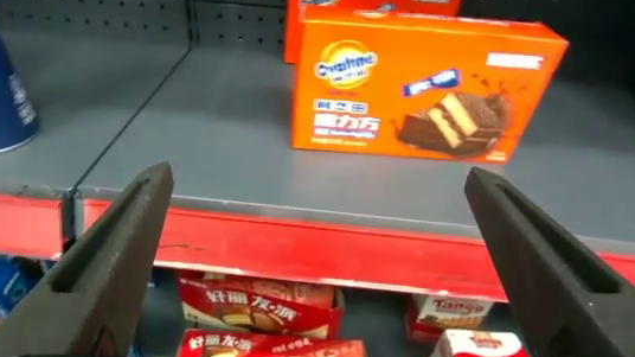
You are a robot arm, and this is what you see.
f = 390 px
does the spot at pixel [156, 301] sit closer to the lens than the orange box @ [421, 88] does
a) No
b) Yes
Answer: a
Given the spot at pixel [431, 40] and the spot at pixel [605, 113], return the one farther from the camera.
a) the spot at pixel [605, 113]
b) the spot at pixel [431, 40]
Answer: a
what depth is the spot at pixel [592, 312] at
a) 7 cm
b) 15 cm
c) 2 cm
d) 4 cm
Answer: a
